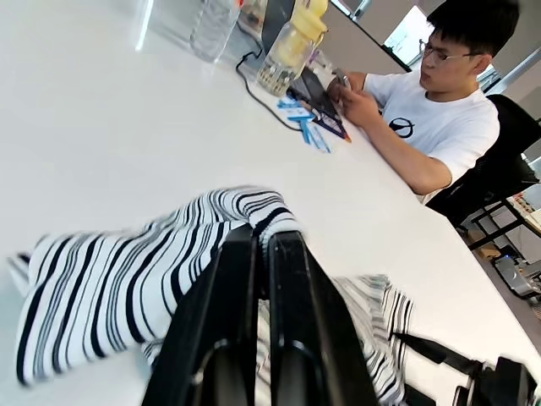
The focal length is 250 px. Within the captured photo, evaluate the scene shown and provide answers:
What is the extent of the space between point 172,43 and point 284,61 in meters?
0.22

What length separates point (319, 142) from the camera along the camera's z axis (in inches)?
22.09

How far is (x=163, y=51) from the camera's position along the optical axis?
16.61 inches

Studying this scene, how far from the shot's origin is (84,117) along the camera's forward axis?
0.26 m

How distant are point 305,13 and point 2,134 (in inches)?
20.06

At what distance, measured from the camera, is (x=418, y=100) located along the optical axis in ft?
2.97

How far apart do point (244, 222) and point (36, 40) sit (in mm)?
378

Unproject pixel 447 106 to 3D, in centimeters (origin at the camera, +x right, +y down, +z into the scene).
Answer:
(56.4, -35.6, 82.6)

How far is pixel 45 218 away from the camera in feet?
0.60

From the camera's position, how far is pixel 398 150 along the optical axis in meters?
0.75

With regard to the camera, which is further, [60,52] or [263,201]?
[60,52]

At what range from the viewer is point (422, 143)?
33.57 inches

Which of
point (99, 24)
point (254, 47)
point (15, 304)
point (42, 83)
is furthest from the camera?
point (254, 47)

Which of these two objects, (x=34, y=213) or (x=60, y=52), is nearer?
(x=34, y=213)

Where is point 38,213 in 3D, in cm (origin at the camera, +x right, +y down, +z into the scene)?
(-16.8, -0.3, 18.2)

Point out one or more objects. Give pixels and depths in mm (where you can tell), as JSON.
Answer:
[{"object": "jar", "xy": [289, 55], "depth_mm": 530}, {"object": "bottle", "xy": [214, 26], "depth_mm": 443}, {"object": "blue cards", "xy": [309, 132], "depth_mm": 561}, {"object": "cable", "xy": [250, 90]}]

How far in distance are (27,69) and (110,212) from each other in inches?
7.38

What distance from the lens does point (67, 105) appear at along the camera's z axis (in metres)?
0.26
